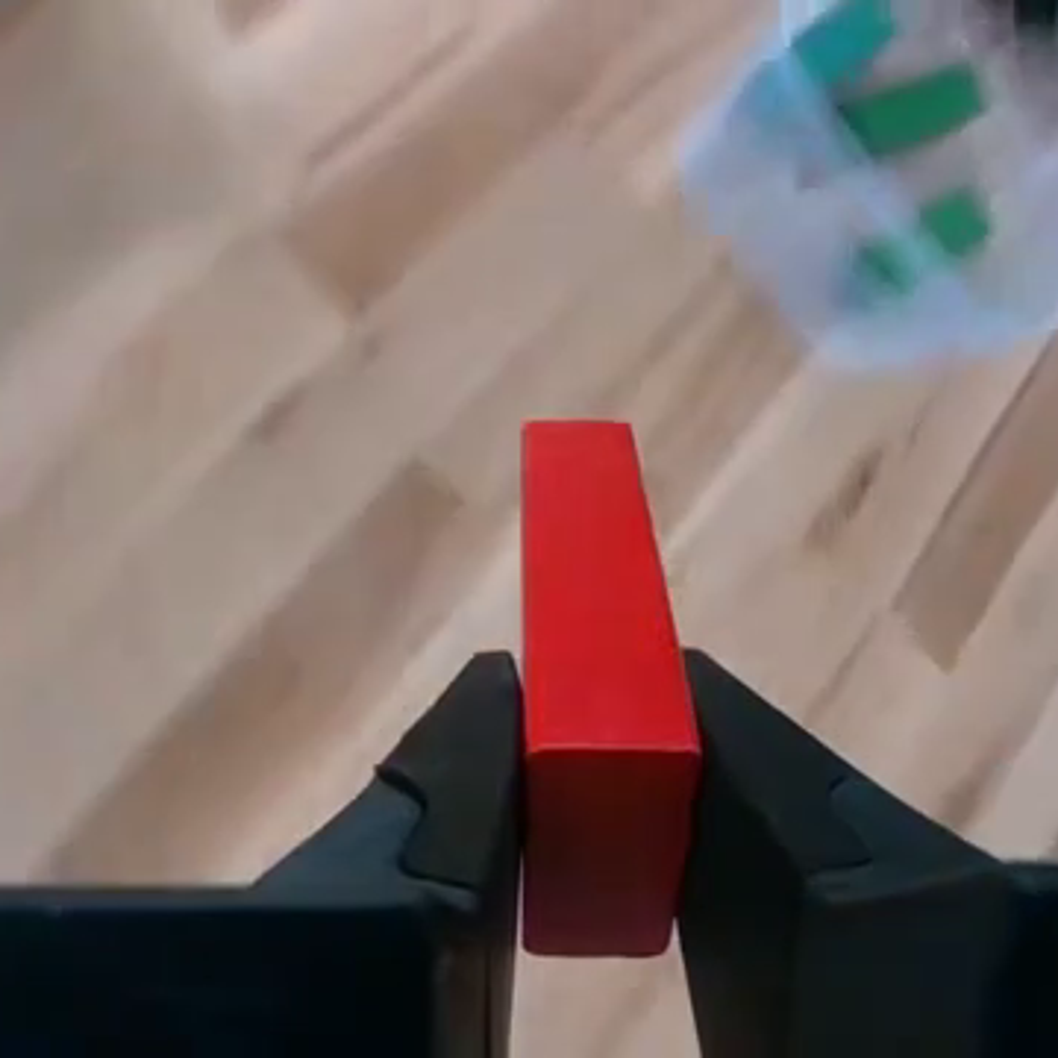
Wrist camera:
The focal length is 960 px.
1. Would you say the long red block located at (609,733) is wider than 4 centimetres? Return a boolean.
False
